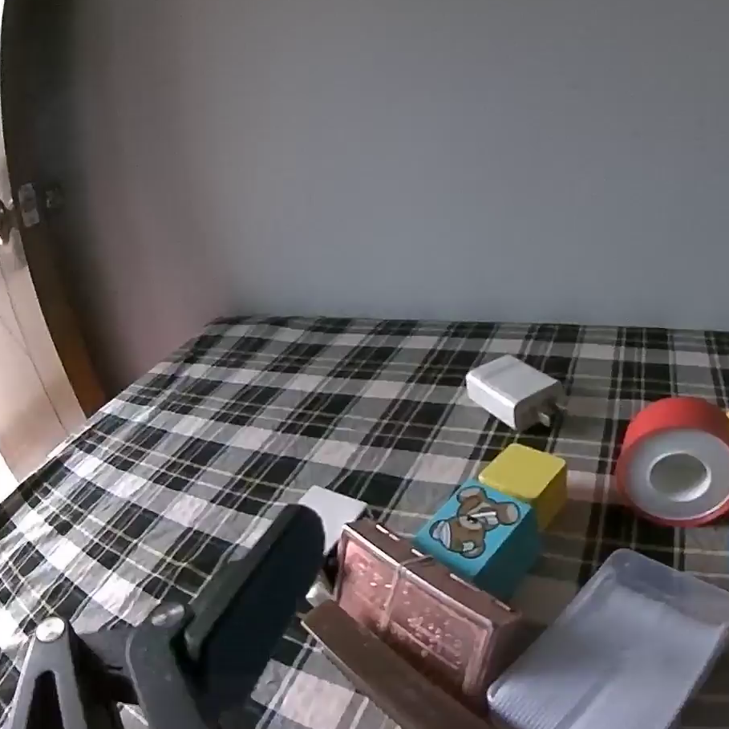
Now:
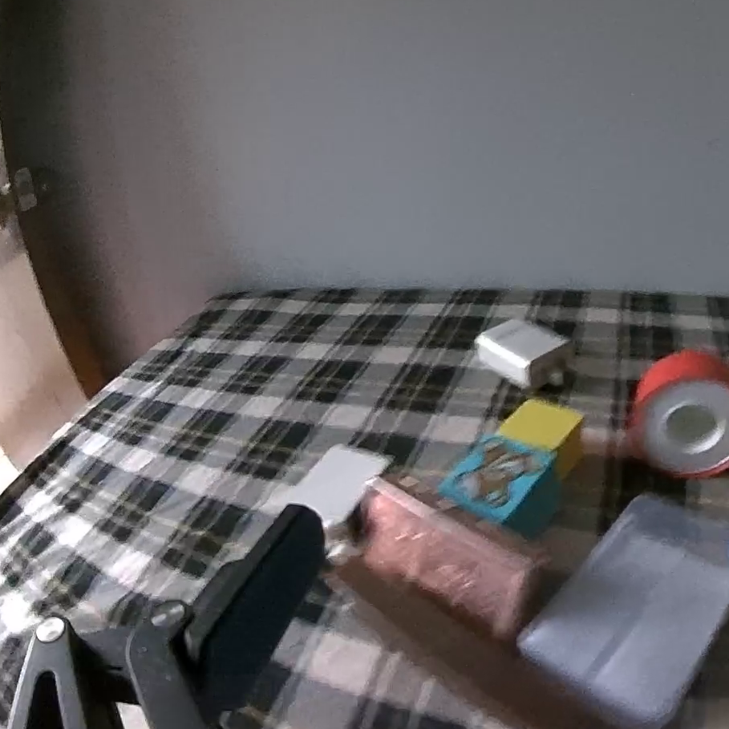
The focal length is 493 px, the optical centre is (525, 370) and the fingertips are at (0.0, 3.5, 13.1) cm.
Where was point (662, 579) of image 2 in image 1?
[639, 635]
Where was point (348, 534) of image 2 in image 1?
[325, 574]
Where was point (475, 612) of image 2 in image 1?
[444, 665]
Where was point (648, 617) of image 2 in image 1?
[623, 674]
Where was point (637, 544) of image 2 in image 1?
[616, 599]
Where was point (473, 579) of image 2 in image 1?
[443, 632]
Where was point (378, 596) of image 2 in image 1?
[348, 645]
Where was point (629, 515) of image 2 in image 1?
[609, 569]
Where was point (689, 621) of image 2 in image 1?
[666, 678]
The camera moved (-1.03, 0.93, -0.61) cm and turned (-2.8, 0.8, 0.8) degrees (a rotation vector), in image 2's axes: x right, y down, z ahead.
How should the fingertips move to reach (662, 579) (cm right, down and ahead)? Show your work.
Match in image 1: (639, 635)
Lens distortion: large, but it has little effect on this depth
Without the rotation = (639, 635) rotated by (2.8, -0.8, -0.8) degrees = (633, 602)
Shift in x = 633 - 662 = -29 px
Pixels from centre = 633 - 525 = 108 px
Depth = (focal length * move right - pixels from centre * move ahead) / shift = (493 * (-1.03) - 108 * (-0.61)) / (-29) = (-507.79 - (-65.88)) / (-29) = -441.91 / (-29) = 15.2 cm
Right of the camera: about 4.6 cm
Down from the camera: about 7.1 cm
From the fingertips = (right, down, depth) - fingertips = (4.6, 7.1, 15.2) - (0.0, 3.5, 13.1) = (4.6, 3.6, 2.1) cm
If I closed now, would that point be between the fingertips? no
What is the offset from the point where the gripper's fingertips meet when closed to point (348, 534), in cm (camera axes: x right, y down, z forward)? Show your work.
Match in image 1: (325, 574)
Lens distortion: too large to triangulate
Depth: about 17.9 cm
Right of the camera: about -7.0 cm
Down from the camera: about 6.5 cm
From the fingertips = (right, down, depth) - fingertips = (-7.0, 6.5, 17.9) - (0.0, 3.5, 13.1) = (-7.0, 3.0, 4.8) cm
If I closed now, would that point be between the fingertips? no
